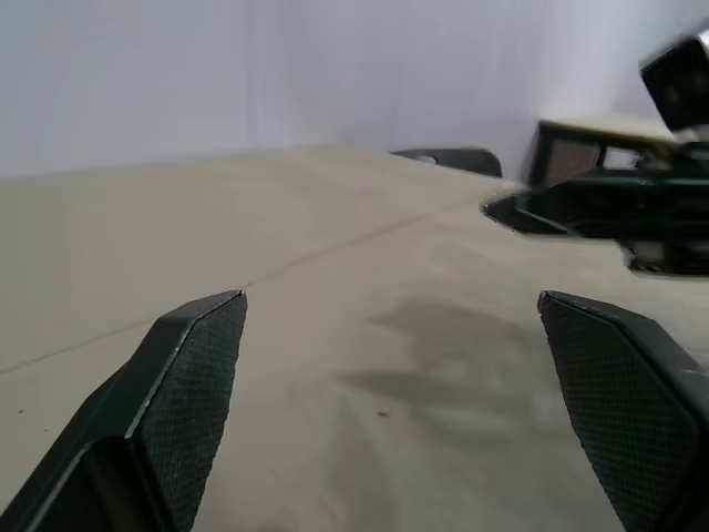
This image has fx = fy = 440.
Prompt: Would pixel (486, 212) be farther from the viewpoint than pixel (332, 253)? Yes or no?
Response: no

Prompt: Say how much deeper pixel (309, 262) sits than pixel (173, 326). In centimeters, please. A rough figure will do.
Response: approx. 28 cm

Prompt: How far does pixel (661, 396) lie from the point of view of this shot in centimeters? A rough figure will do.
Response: approx. 6 cm

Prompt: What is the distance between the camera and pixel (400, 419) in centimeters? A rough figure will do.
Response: approx. 20 cm

